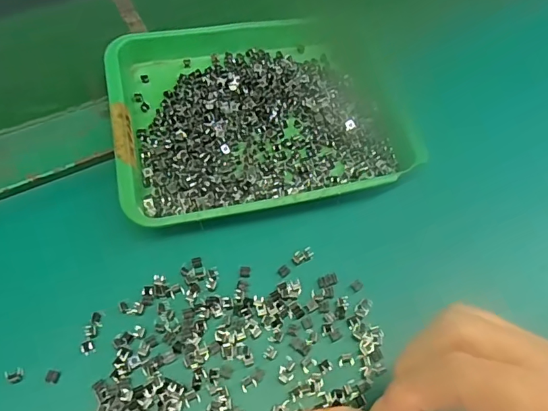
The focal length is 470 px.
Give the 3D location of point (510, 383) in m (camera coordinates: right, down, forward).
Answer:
(0.086, 0.065, 0.171)

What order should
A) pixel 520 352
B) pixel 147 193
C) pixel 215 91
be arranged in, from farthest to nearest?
pixel 215 91 > pixel 147 193 > pixel 520 352

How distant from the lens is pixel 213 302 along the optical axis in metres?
0.292

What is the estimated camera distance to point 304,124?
36.3cm

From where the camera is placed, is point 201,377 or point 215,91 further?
point 215,91

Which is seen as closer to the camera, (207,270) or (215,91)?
(207,270)

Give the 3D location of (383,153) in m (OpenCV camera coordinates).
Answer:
(0.083, -0.039, 0.355)

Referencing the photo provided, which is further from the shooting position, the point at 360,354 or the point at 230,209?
the point at 230,209

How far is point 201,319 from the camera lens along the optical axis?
28.7cm

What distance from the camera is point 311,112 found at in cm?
36.6

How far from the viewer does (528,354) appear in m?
0.183

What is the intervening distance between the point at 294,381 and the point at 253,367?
0.025 meters

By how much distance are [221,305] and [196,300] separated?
1.6cm

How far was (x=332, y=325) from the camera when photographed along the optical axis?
0.291 m

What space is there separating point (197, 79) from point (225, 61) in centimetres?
3.2

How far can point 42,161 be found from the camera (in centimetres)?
34.0

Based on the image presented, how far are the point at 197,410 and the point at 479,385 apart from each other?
0.156 metres

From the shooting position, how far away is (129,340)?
0.912ft

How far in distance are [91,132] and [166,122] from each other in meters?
0.057

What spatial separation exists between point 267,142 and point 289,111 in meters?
0.033

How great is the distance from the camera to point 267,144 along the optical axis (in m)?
0.352

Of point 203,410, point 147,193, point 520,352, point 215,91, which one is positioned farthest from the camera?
point 215,91

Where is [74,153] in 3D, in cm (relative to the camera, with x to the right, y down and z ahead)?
(-14.5, -3.8, 34.1)
